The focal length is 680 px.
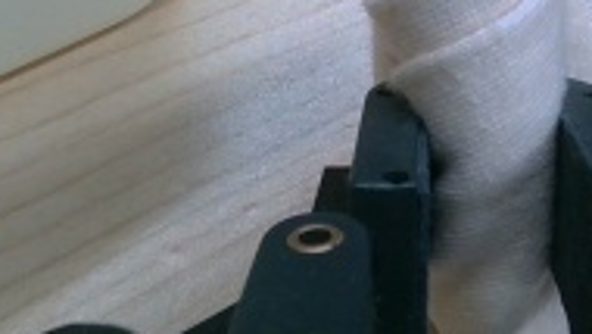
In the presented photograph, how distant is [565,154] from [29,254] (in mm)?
93

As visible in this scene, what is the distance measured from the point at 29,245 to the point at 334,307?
83 mm

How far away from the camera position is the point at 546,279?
0.302 feet

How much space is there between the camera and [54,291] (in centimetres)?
12.7

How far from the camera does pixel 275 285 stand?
0.066 meters

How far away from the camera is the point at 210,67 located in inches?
5.80

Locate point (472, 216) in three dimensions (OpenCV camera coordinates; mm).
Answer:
(23, 7, 89)

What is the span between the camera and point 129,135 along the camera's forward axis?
139 mm

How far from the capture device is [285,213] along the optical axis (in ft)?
0.447

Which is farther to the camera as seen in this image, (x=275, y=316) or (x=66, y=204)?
(x=66, y=204)

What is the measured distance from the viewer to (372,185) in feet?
0.247

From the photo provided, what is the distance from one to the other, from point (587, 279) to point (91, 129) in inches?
3.88

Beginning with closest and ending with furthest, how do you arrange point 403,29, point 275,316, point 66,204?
point 275,316 → point 403,29 → point 66,204

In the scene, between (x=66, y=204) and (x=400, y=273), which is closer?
(x=400, y=273)

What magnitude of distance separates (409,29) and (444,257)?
0.104 ft

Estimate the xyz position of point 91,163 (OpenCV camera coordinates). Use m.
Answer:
(-0.037, -0.001, 0.136)

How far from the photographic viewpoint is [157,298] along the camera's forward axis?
0.421ft

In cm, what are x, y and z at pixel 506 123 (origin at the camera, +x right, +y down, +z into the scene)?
(2.7, -0.5, 8.3)

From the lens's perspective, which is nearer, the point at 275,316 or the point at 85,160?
the point at 275,316

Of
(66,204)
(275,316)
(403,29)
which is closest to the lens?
(275,316)

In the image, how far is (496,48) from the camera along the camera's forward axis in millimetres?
79

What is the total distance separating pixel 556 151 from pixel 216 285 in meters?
0.069

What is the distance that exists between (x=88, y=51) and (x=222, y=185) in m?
0.040
